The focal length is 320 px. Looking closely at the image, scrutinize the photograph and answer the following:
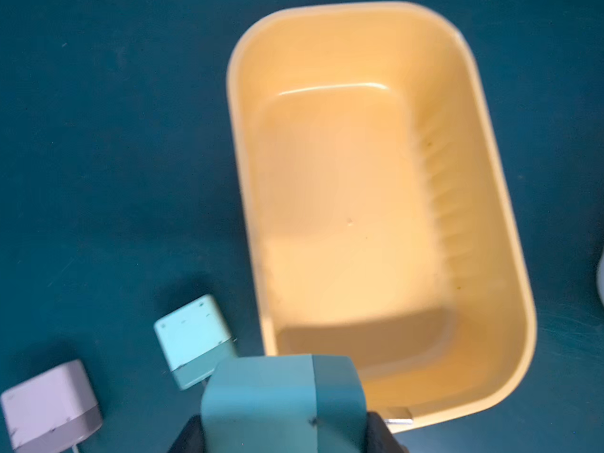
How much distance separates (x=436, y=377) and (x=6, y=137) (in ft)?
1.147

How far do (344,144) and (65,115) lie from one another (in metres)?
0.216

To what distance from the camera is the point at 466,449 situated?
245 millimetres

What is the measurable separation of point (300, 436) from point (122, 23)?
0.300 m

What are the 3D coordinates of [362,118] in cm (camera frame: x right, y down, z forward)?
(4.9, -8.2, 26.5)

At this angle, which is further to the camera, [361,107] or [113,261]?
[361,107]

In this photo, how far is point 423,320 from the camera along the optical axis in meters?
0.249

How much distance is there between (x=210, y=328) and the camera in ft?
0.668

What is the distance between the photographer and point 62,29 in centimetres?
24.3

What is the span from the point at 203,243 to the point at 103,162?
9.5 centimetres

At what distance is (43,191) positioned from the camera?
0.223m

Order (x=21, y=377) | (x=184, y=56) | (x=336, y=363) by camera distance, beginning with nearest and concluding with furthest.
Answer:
(x=336, y=363)
(x=21, y=377)
(x=184, y=56)

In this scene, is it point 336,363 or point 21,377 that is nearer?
point 336,363

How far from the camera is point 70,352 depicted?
8.33 inches

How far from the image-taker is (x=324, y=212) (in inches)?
9.83

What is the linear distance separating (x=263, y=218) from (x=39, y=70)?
203mm

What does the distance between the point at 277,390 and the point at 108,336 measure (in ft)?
0.607

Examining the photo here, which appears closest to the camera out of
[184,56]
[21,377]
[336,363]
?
[336,363]

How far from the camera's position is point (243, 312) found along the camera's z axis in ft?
0.764

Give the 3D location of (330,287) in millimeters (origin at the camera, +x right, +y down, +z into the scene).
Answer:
(21, 44, 242)

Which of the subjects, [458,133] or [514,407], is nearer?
[458,133]

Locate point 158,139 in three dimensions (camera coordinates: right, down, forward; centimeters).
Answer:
(-11.2, -6.3, 24.1)

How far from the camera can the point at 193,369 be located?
199mm
